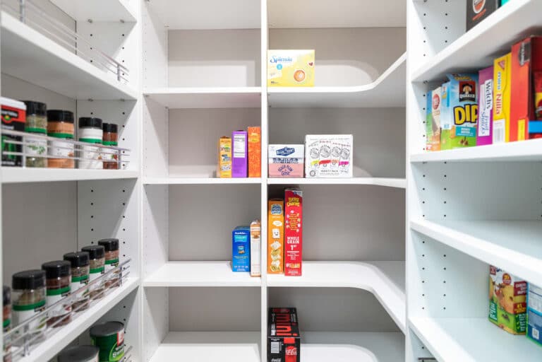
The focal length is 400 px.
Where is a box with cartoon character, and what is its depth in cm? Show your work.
Position in the image: (507, 301)
Edge pixels: (498, 268), (516, 334)
Size in pixels = sqrt((516 - 498)^2 + (334 - 268)^2) = 68 px
Real size ≈ 18.6 cm
Distance from the camera = focal length * real size / size in pixels = 400 * 18.6 / 68 = 109.4 cm
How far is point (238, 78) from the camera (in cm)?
184.4
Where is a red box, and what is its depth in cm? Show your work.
Position in the image: (293, 232)
Edge pixels: (293, 189), (293, 276)
Size in pixels = 276 - 189 = 87 px
Real size ≈ 34.1 cm
Distance from the camera = focal length * real size / size in pixels = 400 * 34.1 / 87 = 156.8 cm
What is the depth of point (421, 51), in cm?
117.4
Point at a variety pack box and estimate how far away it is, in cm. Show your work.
Position in the image: (524, 85)
Edge pixels: (518, 140), (529, 37)
Size in pixels = sqrt((529 - 518)^2 + (140 - 37)^2) = 104 px
Real size ≈ 20.8 cm
Distance from the camera = focal length * real size / size in pixels = 400 * 20.8 / 104 = 80.0 cm
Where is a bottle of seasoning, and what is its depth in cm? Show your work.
Position in the image: (36, 129)
Edge pixels: (35, 102), (36, 166)
Size in pixels = sqrt((36 - 35)^2 + (166 - 102)^2) = 64 px
Real size ≈ 15.0 cm
Distance from the camera = focal length * real size / size in pixels = 400 * 15.0 / 64 = 93.8 cm
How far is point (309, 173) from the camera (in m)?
1.563
